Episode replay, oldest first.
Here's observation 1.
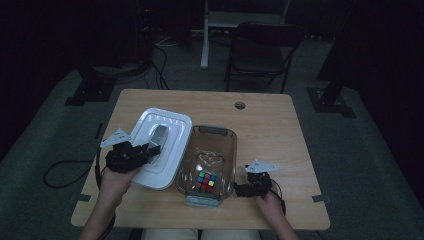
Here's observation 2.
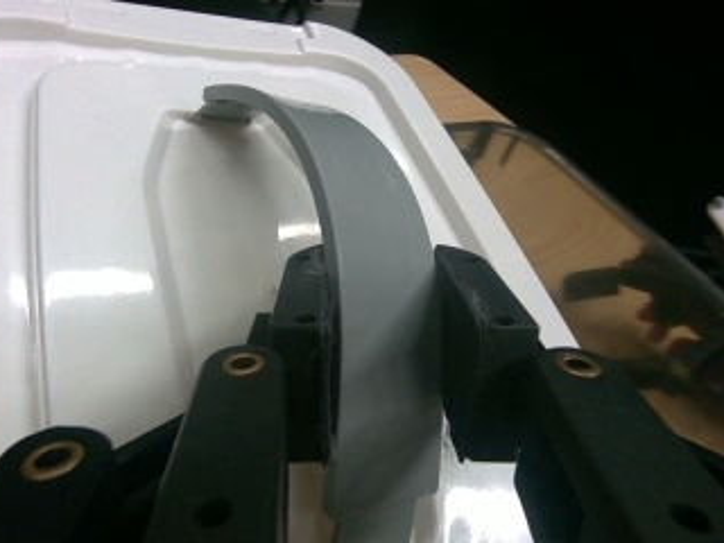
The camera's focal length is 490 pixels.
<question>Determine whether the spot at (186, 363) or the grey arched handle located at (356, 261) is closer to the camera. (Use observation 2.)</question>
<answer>The grey arched handle located at (356, 261).</answer>
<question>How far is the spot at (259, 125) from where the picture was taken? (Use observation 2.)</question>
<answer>0.184 m.</answer>
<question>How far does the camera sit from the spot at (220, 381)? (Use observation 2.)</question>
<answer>0.065 m.</answer>
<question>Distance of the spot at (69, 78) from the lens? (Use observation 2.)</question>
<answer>0.174 m.</answer>
